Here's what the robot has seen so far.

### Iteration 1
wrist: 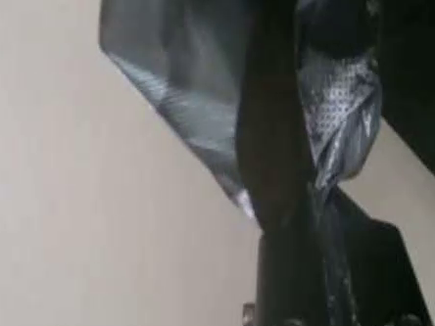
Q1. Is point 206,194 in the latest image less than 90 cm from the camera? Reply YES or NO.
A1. YES


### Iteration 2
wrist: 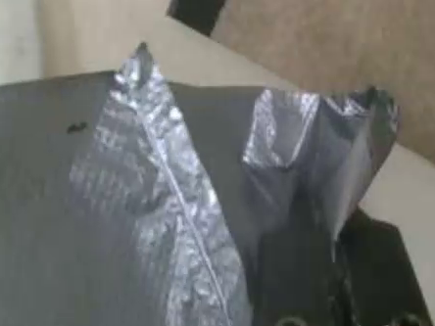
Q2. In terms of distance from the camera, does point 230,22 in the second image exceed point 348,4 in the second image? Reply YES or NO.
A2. YES

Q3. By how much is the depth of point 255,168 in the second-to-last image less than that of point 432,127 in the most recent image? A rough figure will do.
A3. 16 cm

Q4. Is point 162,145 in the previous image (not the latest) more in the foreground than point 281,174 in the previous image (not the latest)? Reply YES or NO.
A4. NO

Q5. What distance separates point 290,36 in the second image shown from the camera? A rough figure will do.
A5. 41 cm

